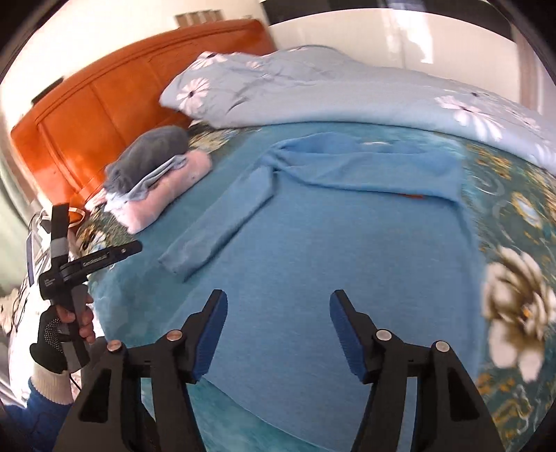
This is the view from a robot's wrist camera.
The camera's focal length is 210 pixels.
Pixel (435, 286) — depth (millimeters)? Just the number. 151
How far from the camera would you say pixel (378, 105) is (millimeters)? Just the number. 402
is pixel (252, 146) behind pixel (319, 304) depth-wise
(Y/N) Y.
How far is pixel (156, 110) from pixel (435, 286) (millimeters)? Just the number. 1103
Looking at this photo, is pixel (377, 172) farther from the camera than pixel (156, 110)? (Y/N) N.
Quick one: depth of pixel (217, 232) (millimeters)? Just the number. 279
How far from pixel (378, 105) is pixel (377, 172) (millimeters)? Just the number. 279
